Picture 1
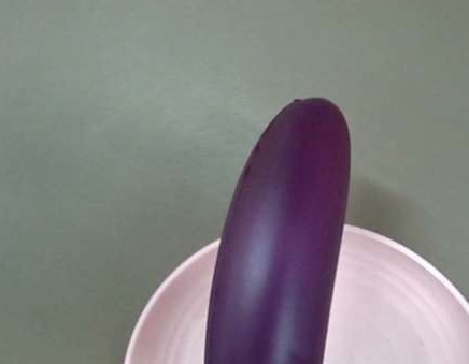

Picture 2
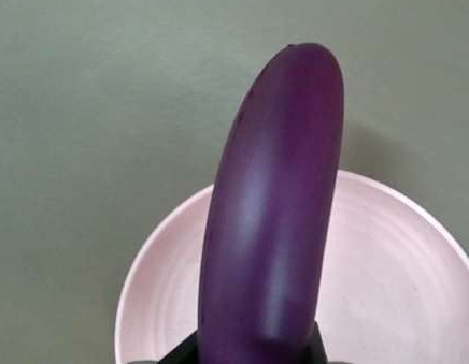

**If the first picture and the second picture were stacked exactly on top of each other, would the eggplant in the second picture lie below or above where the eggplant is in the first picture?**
above

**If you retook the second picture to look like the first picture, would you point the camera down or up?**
up

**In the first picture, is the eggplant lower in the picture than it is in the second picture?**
yes

